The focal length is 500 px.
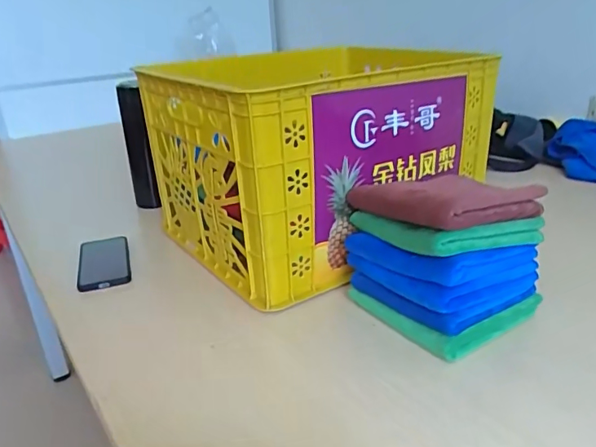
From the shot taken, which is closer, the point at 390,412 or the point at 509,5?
the point at 390,412

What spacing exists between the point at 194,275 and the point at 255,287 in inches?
5.81

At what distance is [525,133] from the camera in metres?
1.476

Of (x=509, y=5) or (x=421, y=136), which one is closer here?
(x=421, y=136)

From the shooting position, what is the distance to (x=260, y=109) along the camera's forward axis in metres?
0.579

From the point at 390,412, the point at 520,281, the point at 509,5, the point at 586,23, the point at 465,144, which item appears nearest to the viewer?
the point at 390,412

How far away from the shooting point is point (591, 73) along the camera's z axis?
1.307 meters

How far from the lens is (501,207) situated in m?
0.562

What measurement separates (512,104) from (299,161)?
99.7 centimetres

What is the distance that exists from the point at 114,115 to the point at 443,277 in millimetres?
1735

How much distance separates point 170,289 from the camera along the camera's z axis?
0.768 m

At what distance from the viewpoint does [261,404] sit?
600 millimetres

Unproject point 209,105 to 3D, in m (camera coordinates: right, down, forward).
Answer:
(-0.116, -0.155, 0.660)

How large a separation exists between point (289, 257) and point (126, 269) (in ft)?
0.974

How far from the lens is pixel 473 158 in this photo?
2.837 feet

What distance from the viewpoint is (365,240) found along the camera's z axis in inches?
25.85

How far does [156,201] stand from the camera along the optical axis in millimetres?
1060

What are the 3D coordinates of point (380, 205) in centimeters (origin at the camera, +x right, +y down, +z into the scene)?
(10.5, -2.2, 63.4)

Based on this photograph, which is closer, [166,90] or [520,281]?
[520,281]

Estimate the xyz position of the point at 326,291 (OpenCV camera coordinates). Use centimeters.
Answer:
(4.1, 9.7, 70.9)

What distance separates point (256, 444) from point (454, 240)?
1.079ft

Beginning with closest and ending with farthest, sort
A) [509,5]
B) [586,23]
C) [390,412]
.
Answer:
[390,412] < [509,5] < [586,23]

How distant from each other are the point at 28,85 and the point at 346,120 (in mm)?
2050
